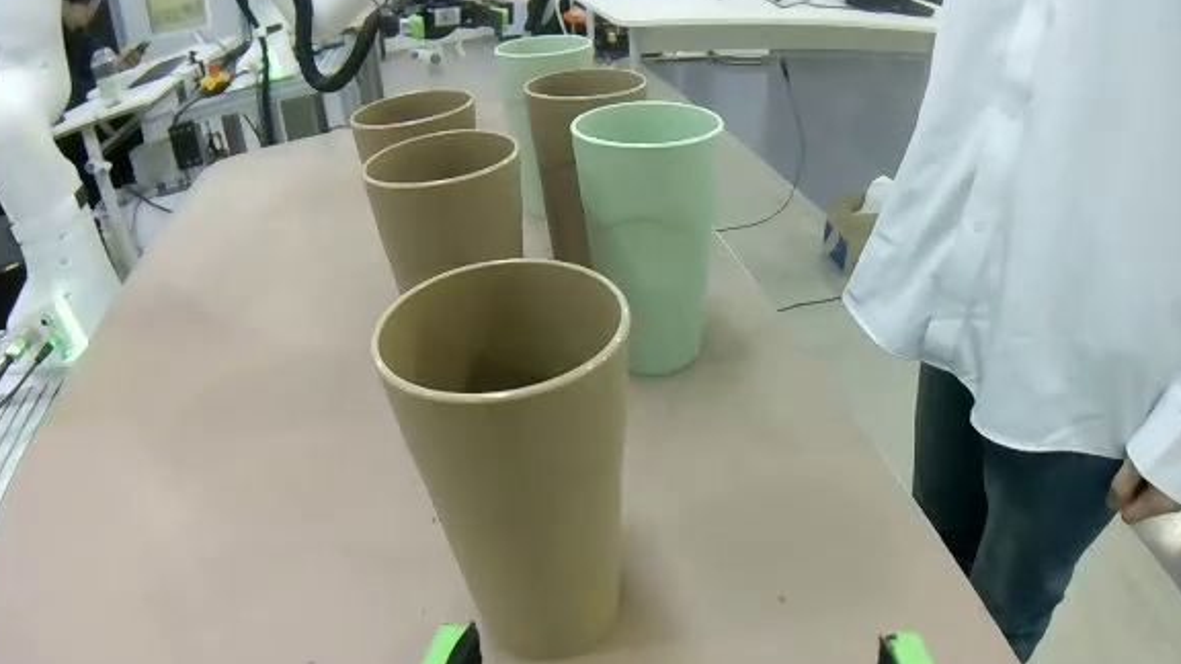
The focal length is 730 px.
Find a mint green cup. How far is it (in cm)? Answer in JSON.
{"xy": [644, 156], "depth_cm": 37.4}
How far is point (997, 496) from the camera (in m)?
0.663
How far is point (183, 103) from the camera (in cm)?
202.1
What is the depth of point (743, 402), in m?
0.459
